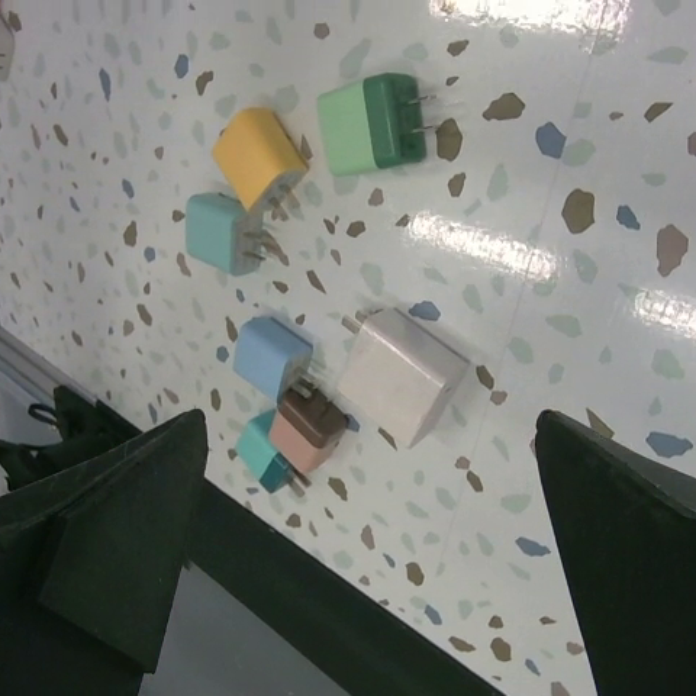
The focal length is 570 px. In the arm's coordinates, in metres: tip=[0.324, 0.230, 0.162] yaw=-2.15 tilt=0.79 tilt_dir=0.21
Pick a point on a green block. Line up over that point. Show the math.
Green block: at (369, 119)
Where the gripper would land: (563, 303)
Error right in the image ≈ -0.089 m
Error up in the image ≈ 0.081 m
Image right, in the arm's axes = (cos(yaw), sin(yaw)) = (cos(-2.15), sin(-2.15)) = (-0.547, -0.837)
Image up, in the arm's axes = (-sin(yaw), cos(yaw)) = (0.837, -0.547)
Move = error right · image right + error up · image up = -0.089 · (-0.547, -0.837) + 0.081 · (0.837, -0.547) = (0.116, 0.030) m
Target = tip + move = (0.324, 0.230) + (0.116, 0.030) = (0.440, 0.260) m
Length of the move = √(0.116² + 0.030²) = 0.120 m
Lined up before the move (within 0.02 m)? 0.120 ≥ 0.02, so no
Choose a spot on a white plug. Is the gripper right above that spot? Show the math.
White plug: at (400, 376)
Where the gripper would land: (563, 303)
Error right in the image ≈ -0.071 m
Error up in the image ≈ -0.044 m
Image right, in the arm's axes = (cos(yaw), sin(yaw)) = (cos(-2.15), sin(-2.15)) = (-0.547, -0.837)
Image up, in the arm's axes = (-sin(yaw), cos(yaw)) = (0.837, -0.547)
Move = error right · image right + error up · image up = -0.071 · (-0.547, -0.837) + (-0.044) · (0.837, -0.547) = (0.002, 0.083) m
Target = tip + move = (0.324, 0.230) + (0.002, 0.083) = (0.326, 0.313) m
Length of the move = √(0.002² + 0.083²) = 0.083 m
Lined up (within 0.02 m)? 0.083 ≥ 0.02, so no
